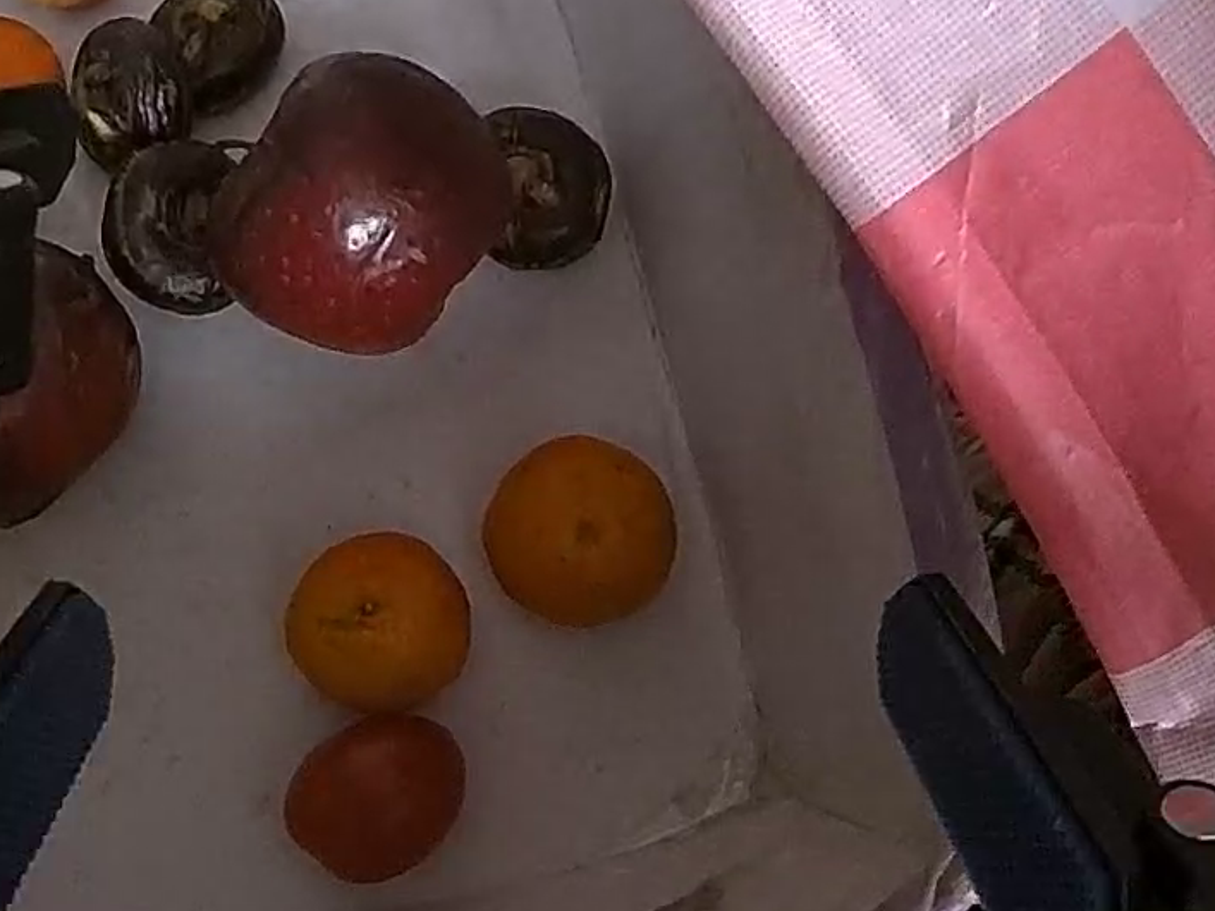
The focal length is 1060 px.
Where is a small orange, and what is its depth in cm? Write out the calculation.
Pixel: (583, 518)
Opposite edges: (495, 490), (668, 576)
Apparent size = √((668 - 495)² + (576 - 490)²) = 193 px
True size ≈ 4.3 cm
Distance from the camera = focal length · true size / apparent size = 1060 · 4.3 / 193 = 23.6 cm
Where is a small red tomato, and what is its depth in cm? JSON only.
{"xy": [373, 796], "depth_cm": 20.5}
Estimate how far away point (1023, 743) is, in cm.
7.7
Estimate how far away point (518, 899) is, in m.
0.211
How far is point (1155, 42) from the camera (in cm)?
8.0
